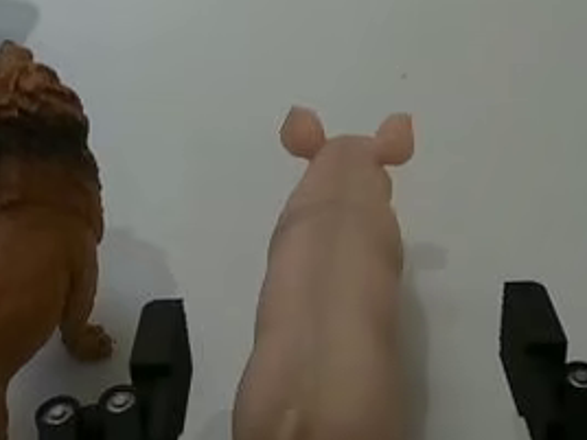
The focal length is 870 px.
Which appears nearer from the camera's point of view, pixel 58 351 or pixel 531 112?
pixel 58 351

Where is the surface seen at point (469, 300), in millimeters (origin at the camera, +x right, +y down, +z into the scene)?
(44, 20, 220)

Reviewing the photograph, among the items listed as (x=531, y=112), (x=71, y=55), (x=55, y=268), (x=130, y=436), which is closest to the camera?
(x=130, y=436)

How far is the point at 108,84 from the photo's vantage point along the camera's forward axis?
0.289m

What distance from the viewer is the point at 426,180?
247 mm

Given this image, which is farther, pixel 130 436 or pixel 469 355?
pixel 469 355

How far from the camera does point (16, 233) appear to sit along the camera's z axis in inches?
6.92

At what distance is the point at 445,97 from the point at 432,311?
0.262 ft

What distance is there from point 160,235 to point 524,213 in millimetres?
100

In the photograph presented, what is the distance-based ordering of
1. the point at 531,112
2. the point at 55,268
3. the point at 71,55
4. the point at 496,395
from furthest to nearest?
the point at 71,55, the point at 531,112, the point at 496,395, the point at 55,268

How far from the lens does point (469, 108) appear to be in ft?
0.868

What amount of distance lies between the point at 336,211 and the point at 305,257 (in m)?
0.012

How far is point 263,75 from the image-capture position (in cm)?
28.4

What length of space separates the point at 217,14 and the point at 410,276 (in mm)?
134

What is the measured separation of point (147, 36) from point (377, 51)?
82mm

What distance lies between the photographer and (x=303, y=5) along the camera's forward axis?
0.307 meters

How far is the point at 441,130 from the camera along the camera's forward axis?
0.259 meters

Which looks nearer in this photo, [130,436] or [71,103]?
[130,436]

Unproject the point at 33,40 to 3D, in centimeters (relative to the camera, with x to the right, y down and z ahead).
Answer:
(-9.4, -6.5, 30.8)

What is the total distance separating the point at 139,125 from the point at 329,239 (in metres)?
0.123

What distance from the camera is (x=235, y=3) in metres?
0.312

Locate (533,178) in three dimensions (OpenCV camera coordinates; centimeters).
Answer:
(6.8, -1.2, 24.4)

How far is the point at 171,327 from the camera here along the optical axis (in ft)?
0.541
